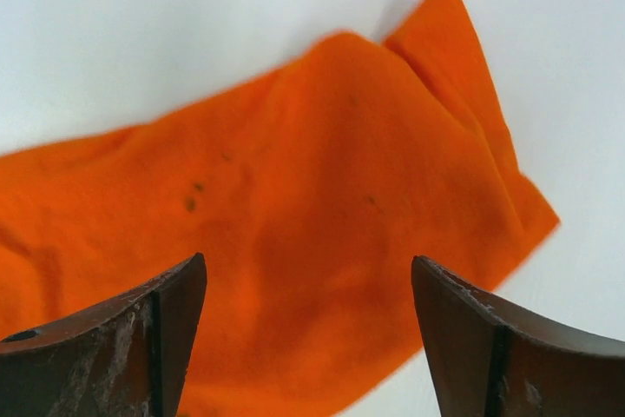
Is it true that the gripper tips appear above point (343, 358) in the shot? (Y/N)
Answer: Y
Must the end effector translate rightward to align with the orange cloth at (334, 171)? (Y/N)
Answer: Y
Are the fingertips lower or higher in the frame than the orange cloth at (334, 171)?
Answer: lower
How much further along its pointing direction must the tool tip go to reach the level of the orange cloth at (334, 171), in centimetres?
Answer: 6.3 centimetres
